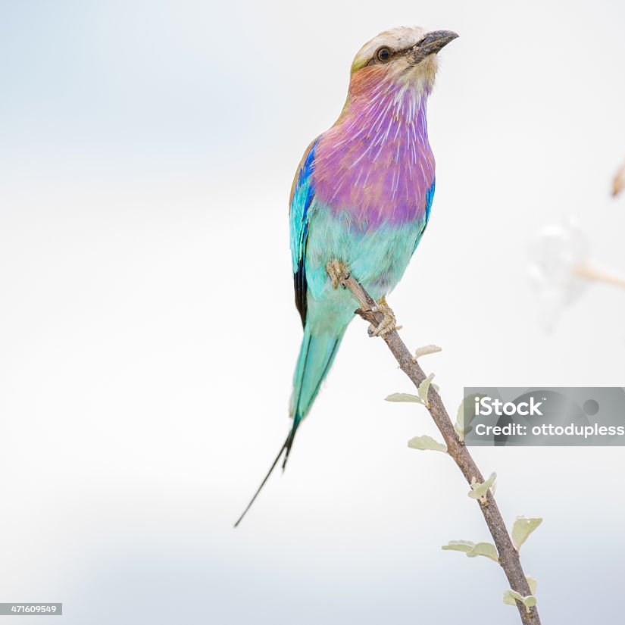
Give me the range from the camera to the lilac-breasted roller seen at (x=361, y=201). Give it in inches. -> Its depth is about 24.9 in.
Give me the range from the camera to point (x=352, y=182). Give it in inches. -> Its depth is about 25.0 in.
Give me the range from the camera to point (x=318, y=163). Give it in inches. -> Its depth is about 25.6 in.
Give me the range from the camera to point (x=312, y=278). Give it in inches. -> Its depth is about 26.0 in.
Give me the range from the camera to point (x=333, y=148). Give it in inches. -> Its depth is about 25.5 in.
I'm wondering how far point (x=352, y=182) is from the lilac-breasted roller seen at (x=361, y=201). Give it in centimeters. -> approx 1.3 cm
